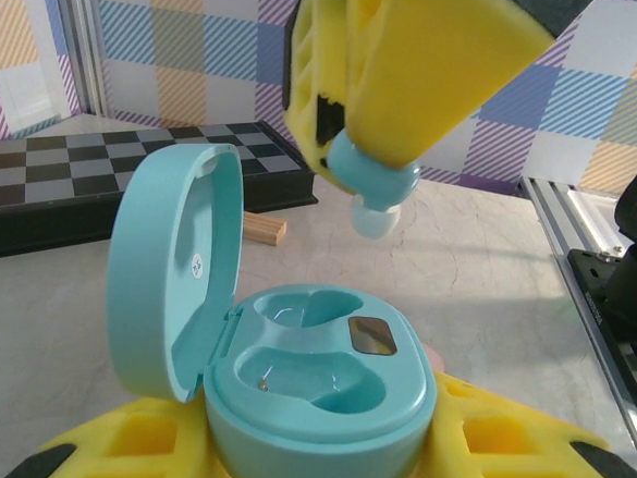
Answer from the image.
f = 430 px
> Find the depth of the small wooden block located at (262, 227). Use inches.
17.2 in
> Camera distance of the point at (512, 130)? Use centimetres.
63.8 cm
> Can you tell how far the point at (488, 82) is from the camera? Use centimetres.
8.0 cm
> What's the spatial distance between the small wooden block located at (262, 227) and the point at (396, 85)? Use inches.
14.4 in
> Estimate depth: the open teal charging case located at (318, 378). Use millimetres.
74 mm
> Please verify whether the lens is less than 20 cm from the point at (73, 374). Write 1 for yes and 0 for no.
0
